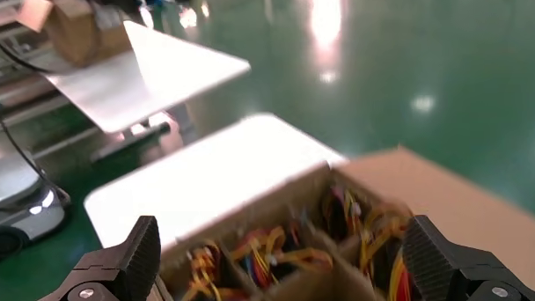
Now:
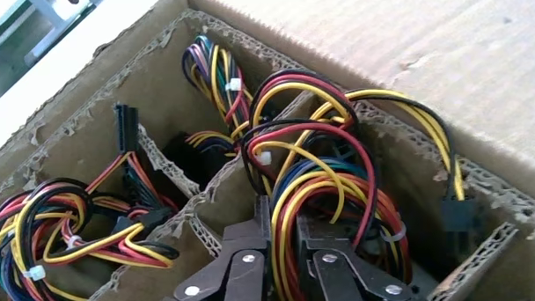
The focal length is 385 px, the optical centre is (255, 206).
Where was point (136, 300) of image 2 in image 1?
[303, 289]
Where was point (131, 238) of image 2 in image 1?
[316, 257]
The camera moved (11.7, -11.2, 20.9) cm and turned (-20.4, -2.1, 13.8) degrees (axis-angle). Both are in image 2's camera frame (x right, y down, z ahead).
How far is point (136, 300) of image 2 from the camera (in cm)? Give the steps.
Same point in image 1: (303, 289)
Lens distortion: small
With the camera's turn undone = (303, 289) rotated by (20.4, 2.1, -13.8) degrees = (319, 136)
Disparity in x = 319 - 136 = 183 px
Pixels from centre = 319 - 255 = 64 px
Depth = (focal length * move right - pixels from centre * move ahead) / disparity = (385 * 11.7 - 64 * 20.9) / 183 = (4504.5 - 1337.6) / 183 = 3166.9 / 183 = 17.3 cm
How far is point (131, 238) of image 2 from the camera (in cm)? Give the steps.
Same point in image 1: (316, 257)
Lens distortion: small
With the camera's turn undone = (316, 257) rotated by (20.4, 2.1, -13.8) degrees = (326, 101)
Disparity in x = 326 - 131 = 195 px
Pixels from centre = 326 - 255 = 71 px
Depth = (focal length * move right - pixels from centre * move ahead) / disparity = (385 * 11.7 - 71 * 20.9) / 195 = (4504.5 - 1483.9) / 195 = 3020.6 / 195 = 15.5 cm
